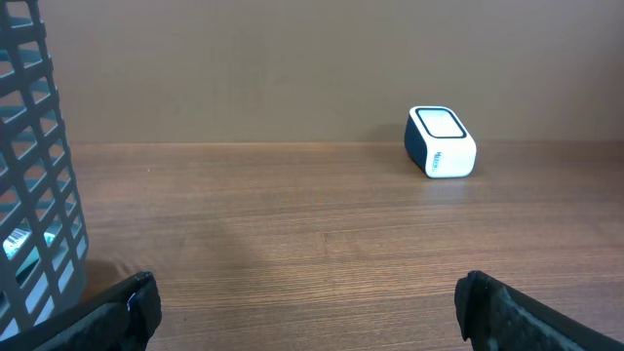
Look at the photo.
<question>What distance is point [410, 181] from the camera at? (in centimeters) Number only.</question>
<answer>51.3</answer>
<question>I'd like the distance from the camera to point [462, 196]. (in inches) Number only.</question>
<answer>18.9</answer>
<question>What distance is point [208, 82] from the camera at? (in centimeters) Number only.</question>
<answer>56.2</answer>
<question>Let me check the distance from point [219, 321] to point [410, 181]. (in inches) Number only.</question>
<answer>14.0</answer>
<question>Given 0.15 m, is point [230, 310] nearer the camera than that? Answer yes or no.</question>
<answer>No</answer>
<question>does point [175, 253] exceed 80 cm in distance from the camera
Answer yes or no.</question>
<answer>No</answer>
